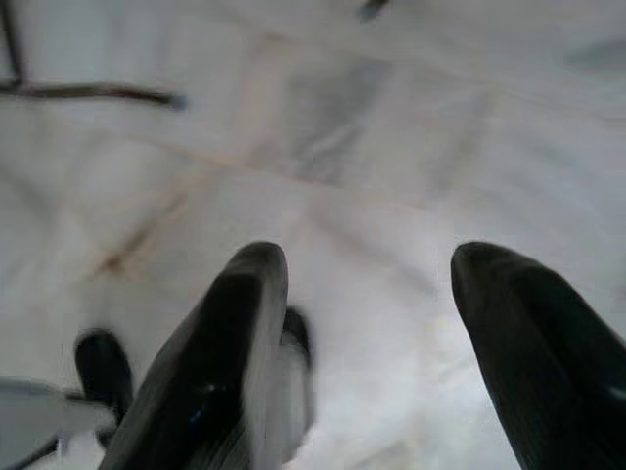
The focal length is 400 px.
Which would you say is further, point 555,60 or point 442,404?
point 555,60

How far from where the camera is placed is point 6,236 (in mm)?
754

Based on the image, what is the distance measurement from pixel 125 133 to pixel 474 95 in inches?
27.11

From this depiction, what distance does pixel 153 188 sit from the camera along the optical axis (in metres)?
0.742

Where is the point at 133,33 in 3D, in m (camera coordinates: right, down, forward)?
(-0.365, -0.401, 0.794)

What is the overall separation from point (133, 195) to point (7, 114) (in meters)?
0.326

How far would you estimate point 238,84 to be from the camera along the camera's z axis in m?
0.775

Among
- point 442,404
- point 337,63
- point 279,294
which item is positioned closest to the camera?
point 279,294

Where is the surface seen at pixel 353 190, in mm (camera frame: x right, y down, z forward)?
(70, -72, 689)

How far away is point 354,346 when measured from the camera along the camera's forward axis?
626 millimetres

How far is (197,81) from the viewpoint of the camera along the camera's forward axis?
2.555 feet

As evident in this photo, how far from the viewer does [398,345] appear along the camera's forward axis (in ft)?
2.033

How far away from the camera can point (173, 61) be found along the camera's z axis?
2.576 ft

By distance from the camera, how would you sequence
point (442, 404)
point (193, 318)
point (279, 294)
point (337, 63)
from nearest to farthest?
1. point (193, 318)
2. point (279, 294)
3. point (442, 404)
4. point (337, 63)

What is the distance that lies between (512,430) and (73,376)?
78.0 centimetres

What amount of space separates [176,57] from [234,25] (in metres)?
0.132

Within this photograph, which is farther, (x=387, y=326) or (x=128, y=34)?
(x=128, y=34)

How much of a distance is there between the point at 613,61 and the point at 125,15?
38.80 inches

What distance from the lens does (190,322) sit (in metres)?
0.063

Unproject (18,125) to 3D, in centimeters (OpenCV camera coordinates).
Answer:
(-59.1, -21.2, 78.5)

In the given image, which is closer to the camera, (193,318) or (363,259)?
(193,318)

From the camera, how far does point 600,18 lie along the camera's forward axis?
2.581ft

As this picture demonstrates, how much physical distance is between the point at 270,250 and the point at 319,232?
1.921ft
